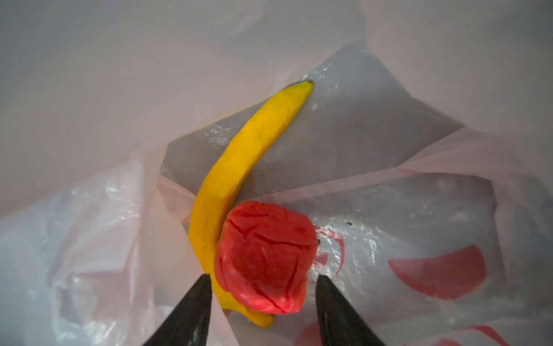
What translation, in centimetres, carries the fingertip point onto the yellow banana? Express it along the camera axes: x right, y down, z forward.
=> [0.5, -9.0, 6.5]
